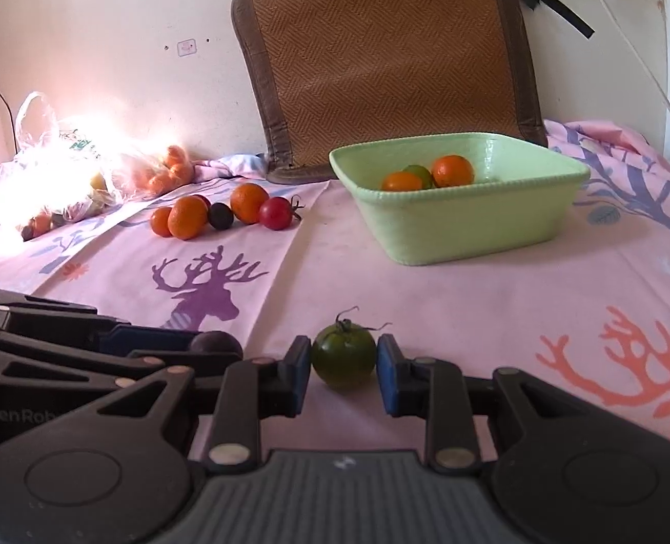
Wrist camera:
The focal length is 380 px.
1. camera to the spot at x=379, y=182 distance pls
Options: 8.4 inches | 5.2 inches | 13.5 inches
13.5 inches
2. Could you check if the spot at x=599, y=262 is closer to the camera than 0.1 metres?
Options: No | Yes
No
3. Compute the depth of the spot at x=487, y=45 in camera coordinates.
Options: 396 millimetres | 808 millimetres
396 millimetres
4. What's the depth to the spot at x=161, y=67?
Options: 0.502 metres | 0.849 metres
0.502 metres
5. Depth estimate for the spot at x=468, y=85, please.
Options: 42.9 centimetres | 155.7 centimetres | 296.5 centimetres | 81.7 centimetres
42.9 centimetres
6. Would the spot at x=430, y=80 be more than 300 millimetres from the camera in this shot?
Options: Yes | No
Yes
